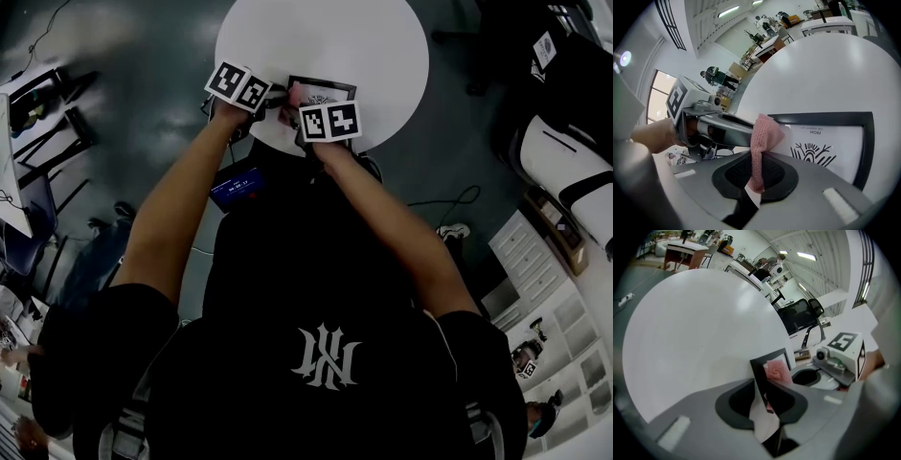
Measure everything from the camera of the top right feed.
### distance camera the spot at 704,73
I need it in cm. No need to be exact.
239 centimetres

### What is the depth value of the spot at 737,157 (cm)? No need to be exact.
8 centimetres

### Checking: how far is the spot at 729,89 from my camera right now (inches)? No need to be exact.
117 inches

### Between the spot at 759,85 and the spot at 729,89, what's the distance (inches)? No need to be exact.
129 inches

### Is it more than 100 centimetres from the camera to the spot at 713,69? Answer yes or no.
yes

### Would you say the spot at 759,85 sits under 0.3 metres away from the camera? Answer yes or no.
yes

